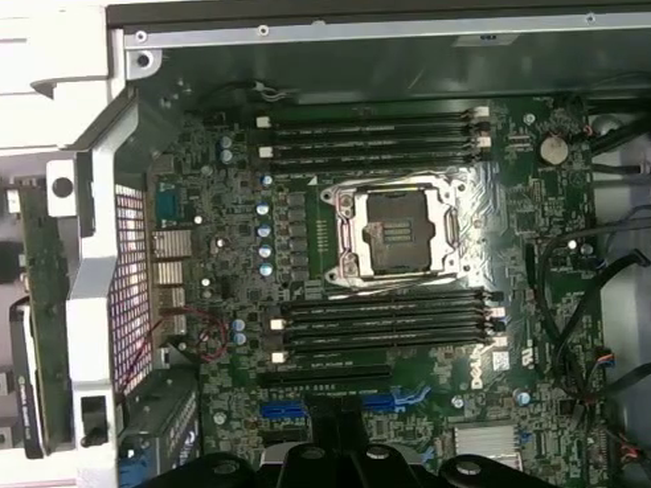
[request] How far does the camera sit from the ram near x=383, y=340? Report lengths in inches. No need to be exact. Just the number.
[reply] 14
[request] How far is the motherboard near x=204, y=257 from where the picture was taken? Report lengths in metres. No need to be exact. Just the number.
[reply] 0.36
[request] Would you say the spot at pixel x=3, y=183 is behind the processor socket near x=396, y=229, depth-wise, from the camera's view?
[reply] No.
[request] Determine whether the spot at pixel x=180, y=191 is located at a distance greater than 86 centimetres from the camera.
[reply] No.
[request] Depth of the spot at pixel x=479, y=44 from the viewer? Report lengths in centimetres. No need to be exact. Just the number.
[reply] 26
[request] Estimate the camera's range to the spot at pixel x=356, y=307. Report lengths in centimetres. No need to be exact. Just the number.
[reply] 36
